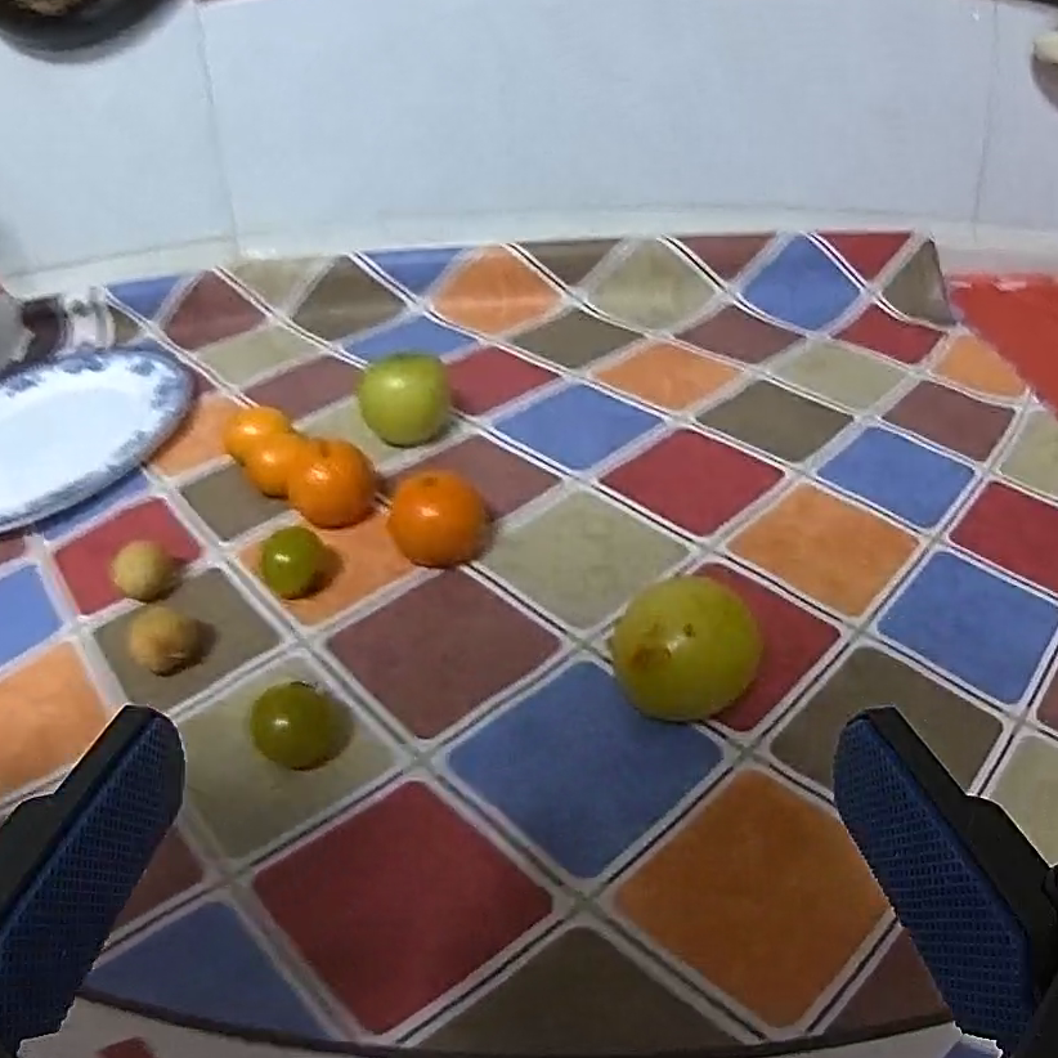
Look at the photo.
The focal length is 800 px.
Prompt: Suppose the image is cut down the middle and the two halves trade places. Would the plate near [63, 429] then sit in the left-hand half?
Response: no

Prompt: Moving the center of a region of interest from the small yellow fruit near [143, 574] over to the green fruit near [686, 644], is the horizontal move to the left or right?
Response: right

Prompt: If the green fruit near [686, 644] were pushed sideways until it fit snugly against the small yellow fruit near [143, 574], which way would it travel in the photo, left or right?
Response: left

